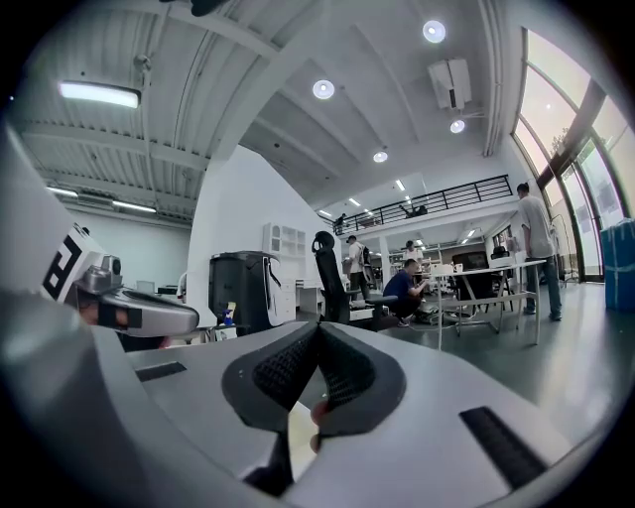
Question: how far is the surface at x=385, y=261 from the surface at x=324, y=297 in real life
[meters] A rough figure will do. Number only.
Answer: 5.07

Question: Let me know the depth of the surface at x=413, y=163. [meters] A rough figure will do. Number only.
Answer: 5.05

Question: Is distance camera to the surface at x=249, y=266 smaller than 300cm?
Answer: Yes.

